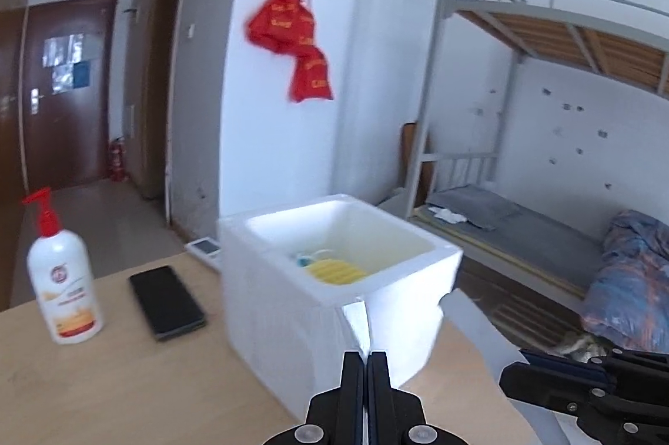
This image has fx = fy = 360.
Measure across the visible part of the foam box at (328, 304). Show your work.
True size ≈ 25.0 cm
Opposite edges: (226, 325), (454, 280)
Apparent size = √((454 − 226)² + (325 − 280)²) = 232 px
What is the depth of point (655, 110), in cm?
144.3
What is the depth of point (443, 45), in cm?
220.3
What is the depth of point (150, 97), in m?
2.250
